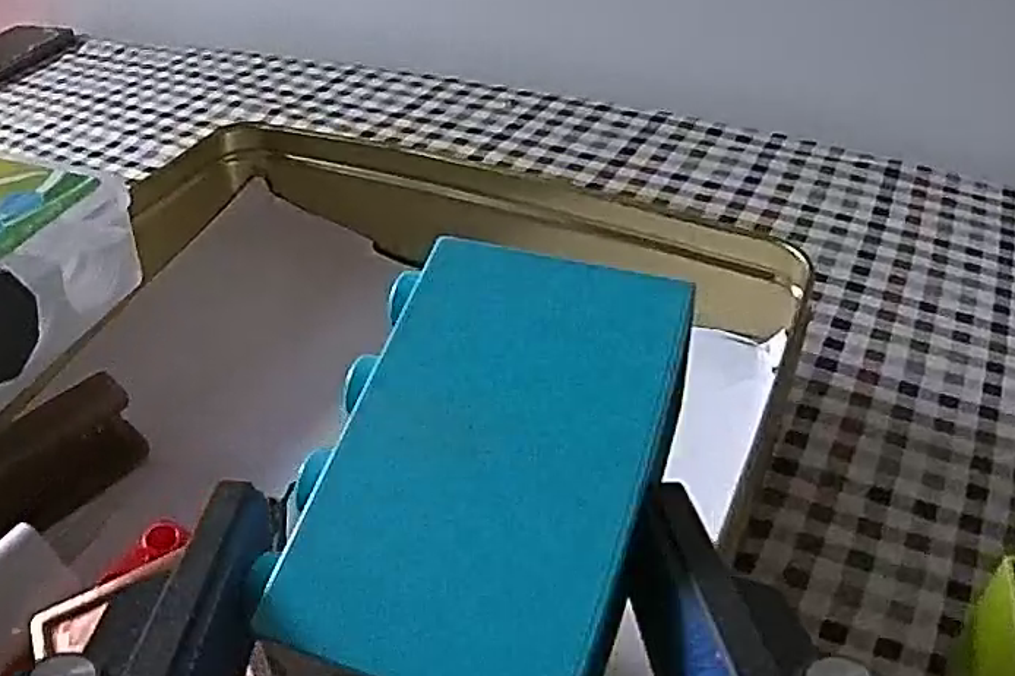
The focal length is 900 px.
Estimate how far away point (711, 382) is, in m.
0.233
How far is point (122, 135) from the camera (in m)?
0.424
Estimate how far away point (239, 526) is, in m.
0.104
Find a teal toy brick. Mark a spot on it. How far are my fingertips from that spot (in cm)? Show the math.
Where the fingertips would meet: pixel (449, 516), depth ~ 12.9 cm
Teal toy brick: pixel (452, 561), depth ~ 9.5 cm
Forward = object depth - fingertip depth = 9.5 - 12.9 = -3.4 cm
Right of the fingertips ~ 0.0 cm
Down from the fingertips ~ -0.4 cm
Straight-line distance = sqrt(forward**2 + right**2 + down**2) = sqrt((-3.4)**2 + 0.0**2 + (-0.4)**2) = 3.4 cm
